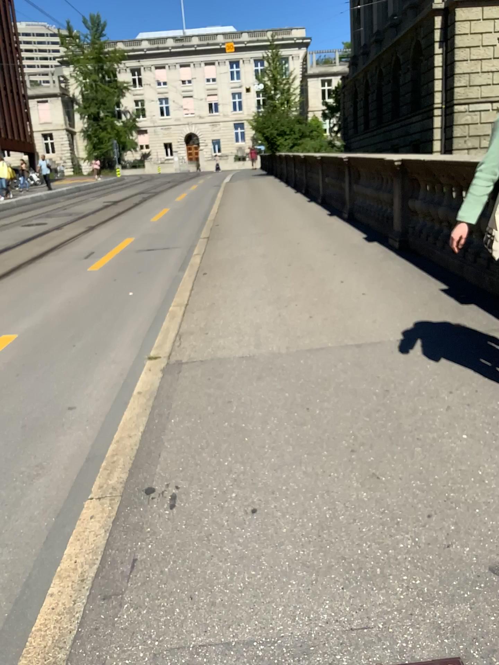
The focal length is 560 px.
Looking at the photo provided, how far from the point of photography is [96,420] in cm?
321

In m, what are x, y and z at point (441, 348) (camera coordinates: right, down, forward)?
(1.23, 0.11, 3.61)

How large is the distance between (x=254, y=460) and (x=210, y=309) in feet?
7.77

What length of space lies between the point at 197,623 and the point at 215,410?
1.43 meters

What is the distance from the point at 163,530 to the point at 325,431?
94 cm

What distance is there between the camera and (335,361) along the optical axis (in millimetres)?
3580

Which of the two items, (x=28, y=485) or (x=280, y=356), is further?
(x=280, y=356)

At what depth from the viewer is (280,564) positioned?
1876 mm

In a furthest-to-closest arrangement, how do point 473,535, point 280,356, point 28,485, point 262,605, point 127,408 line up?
1. point 280,356
2. point 127,408
3. point 28,485
4. point 473,535
5. point 262,605

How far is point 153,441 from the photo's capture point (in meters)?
2.77

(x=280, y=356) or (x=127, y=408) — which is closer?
(x=127, y=408)

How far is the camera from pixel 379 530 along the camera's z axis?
1982mm

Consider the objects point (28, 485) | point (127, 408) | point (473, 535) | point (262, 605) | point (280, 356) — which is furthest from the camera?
point (280, 356)

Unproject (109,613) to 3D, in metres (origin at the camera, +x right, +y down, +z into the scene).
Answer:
(-0.44, 0.88, 1.75)

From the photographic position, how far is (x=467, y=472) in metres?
2.25

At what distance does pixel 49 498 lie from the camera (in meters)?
2.52

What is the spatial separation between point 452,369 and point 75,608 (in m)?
2.40

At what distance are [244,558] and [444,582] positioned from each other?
0.65m

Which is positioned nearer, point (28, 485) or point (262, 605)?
point (262, 605)

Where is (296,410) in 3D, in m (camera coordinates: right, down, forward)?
(0.24, 0.42, 2.94)

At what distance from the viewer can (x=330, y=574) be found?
180 cm

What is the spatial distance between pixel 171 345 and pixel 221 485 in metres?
1.86

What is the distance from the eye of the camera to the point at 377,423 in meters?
2.72
